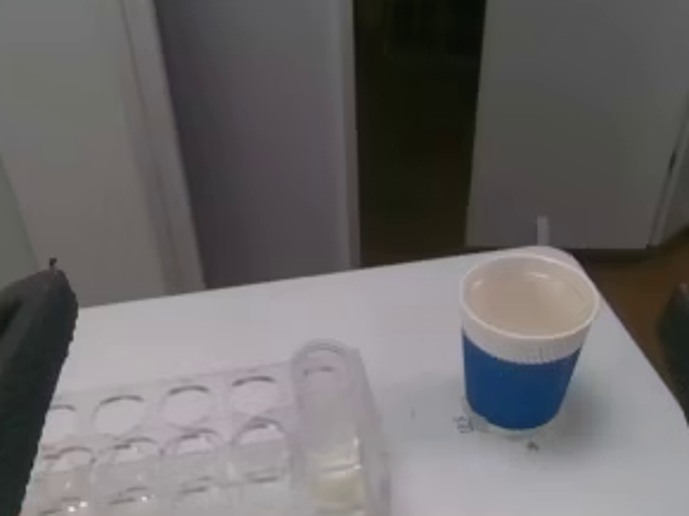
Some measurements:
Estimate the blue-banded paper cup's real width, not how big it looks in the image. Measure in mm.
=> 62 millimetres
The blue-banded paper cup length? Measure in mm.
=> 105 millimetres
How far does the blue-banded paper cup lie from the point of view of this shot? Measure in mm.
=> 437 millimetres
